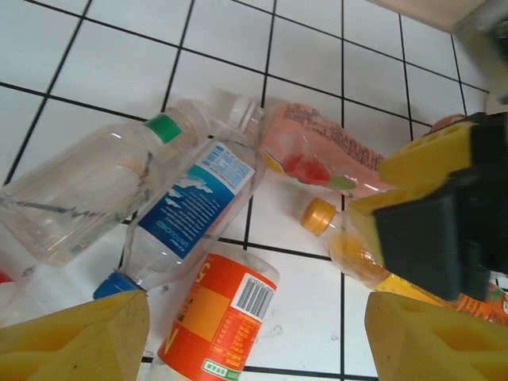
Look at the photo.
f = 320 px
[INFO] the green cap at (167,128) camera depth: 25 cm.
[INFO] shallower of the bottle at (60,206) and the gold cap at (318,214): The bottle.
